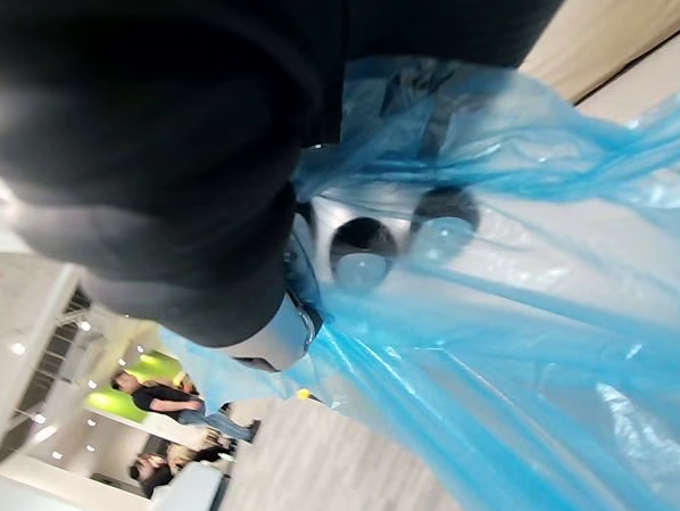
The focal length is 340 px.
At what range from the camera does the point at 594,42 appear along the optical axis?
52.7 centimetres

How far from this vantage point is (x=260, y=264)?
2.49 inches

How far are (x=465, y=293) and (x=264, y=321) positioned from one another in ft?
0.241

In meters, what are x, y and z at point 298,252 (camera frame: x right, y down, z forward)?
(-0.014, -0.001, 0.109)

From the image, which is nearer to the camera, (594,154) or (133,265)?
(133,265)

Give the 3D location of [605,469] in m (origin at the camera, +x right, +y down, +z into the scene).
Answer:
(0.086, 0.070, 0.112)

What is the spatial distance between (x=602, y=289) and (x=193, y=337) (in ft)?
0.428

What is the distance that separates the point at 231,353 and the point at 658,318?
0.139 m

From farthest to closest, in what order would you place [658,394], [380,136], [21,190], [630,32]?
[630,32] → [658,394] → [380,136] → [21,190]

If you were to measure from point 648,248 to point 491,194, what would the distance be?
67 mm

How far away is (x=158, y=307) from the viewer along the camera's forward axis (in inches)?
2.46

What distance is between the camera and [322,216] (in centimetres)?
10.6

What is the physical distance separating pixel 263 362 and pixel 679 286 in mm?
144

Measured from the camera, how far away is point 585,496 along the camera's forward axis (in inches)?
4.32

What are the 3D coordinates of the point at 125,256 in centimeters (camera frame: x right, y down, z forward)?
(-3.1, 0.0, 4.9)

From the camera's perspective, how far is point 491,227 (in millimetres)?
119

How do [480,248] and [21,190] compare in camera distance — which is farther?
[480,248]

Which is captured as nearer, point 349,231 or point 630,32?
point 349,231

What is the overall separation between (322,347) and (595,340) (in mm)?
96

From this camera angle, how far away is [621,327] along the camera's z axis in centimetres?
12.0

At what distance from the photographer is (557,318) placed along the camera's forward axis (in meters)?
0.120

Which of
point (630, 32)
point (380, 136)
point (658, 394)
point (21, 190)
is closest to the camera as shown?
point (21, 190)

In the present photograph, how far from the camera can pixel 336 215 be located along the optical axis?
0.350 ft
